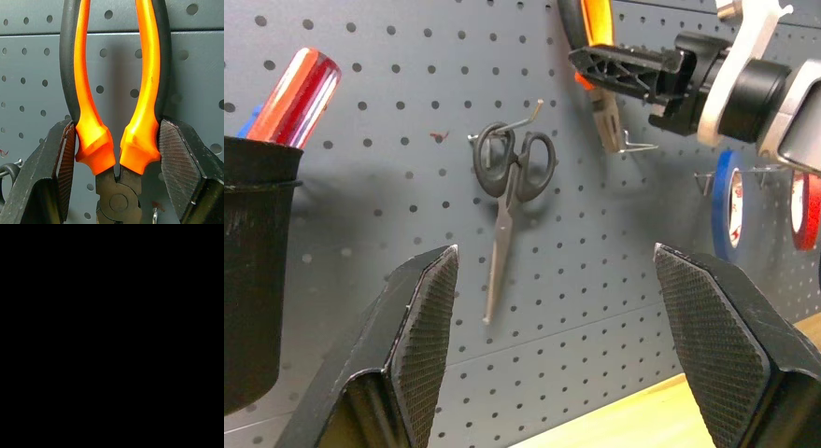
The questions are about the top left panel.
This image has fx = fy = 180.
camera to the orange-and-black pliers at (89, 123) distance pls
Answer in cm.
Around 8.4 cm.
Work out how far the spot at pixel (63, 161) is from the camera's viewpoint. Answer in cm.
The depth is 6.8 cm.
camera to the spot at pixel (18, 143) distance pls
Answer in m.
0.169 m, roughly.
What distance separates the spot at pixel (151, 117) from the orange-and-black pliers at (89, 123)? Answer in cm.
Estimated: 2.9 cm.
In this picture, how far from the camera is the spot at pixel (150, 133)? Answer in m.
I'd estimate 0.086 m.
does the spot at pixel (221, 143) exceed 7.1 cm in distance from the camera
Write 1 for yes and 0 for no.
1
